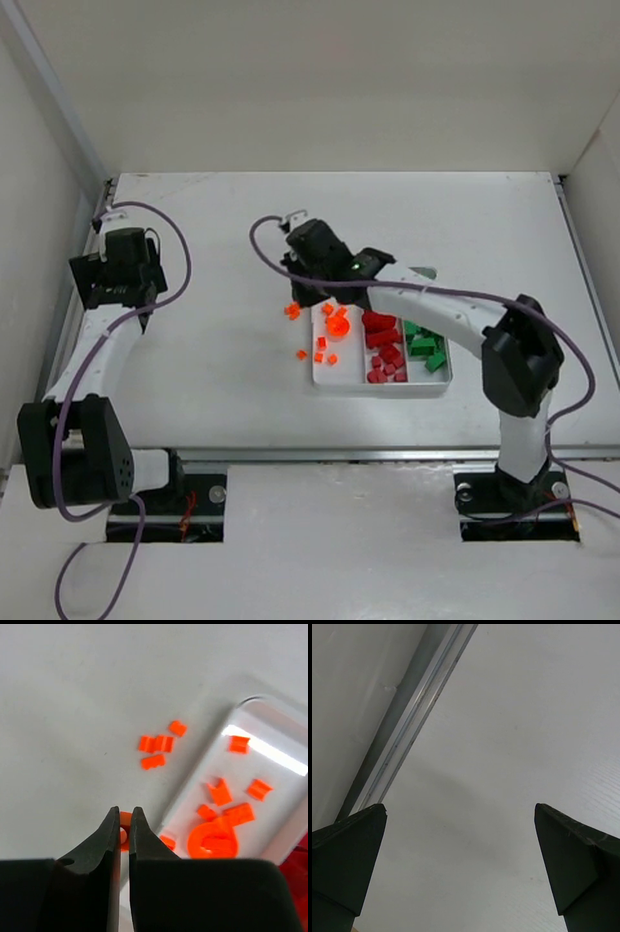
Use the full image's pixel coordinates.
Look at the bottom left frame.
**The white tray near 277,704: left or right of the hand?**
right

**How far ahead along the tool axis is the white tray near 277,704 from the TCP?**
~0.123 meters

